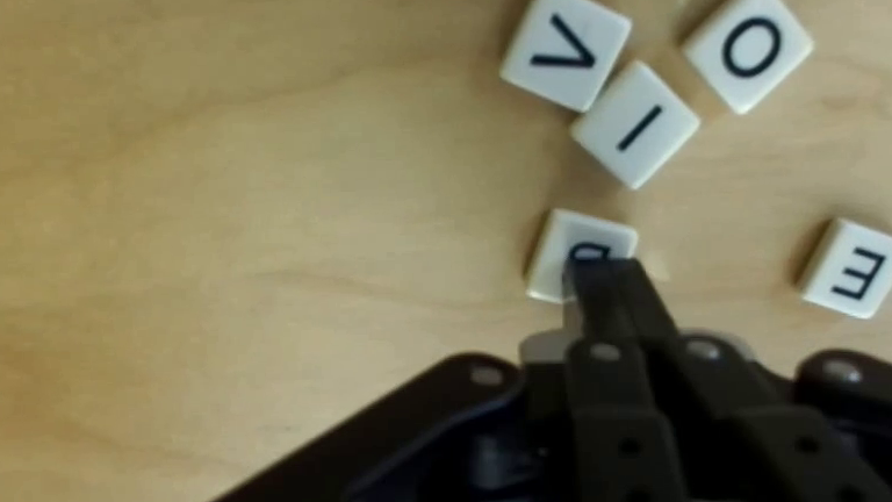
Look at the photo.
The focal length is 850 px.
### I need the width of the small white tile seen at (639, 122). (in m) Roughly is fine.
0.02 m

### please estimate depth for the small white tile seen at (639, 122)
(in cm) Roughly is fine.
16 cm

